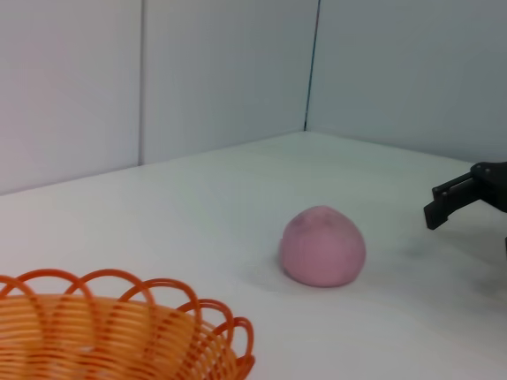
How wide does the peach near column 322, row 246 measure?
About 6.0 centimeters
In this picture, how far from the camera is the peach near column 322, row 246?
About 36.1 centimeters
